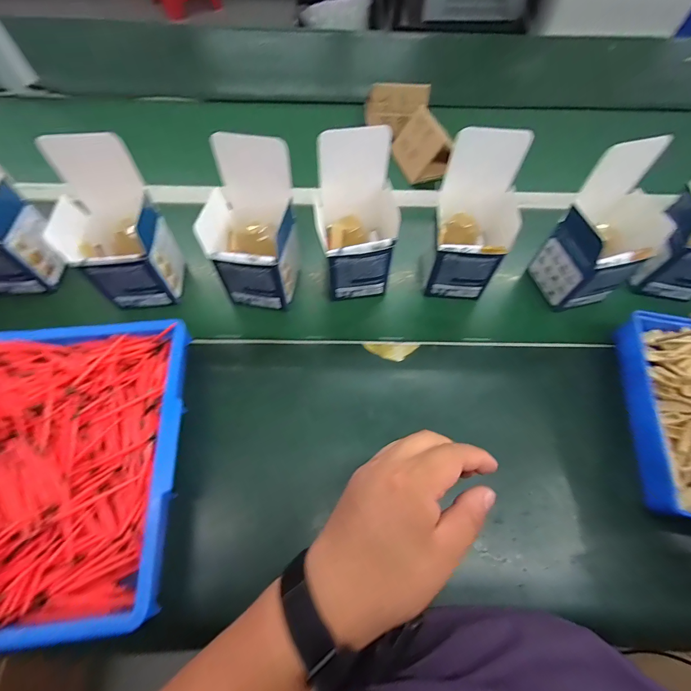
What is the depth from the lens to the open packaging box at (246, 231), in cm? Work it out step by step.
Edges: (247, 134), (247, 306)
True size across the line of sight ≈ 20.3 cm
Size in pixels = 306 - 134 = 172 px
Focal length ≈ 340 px
Depth = focal length · true size / size in pixels = 340 · 20.3 / 172 = 40.1 cm
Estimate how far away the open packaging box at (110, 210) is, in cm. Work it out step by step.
Edges: (54, 134), (146, 307)
True size across the line of sight ≈ 22.9 cm
Size in pixels = √((146 - 54)² + (307 - 134)²) = 196 px
Depth = focal length · true size / size in pixels = 340 · 22.9 / 196 = 39.7 cm
